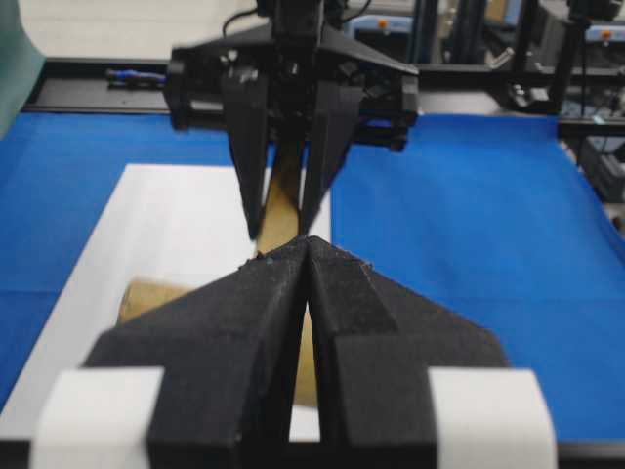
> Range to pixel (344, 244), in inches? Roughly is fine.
23 in
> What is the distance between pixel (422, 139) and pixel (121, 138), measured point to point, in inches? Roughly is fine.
14 in
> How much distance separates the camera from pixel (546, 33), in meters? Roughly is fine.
2.50 m
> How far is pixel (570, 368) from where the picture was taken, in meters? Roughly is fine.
0.09 m
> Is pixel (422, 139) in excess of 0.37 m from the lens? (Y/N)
Y
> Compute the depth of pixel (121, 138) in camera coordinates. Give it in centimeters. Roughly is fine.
75 cm
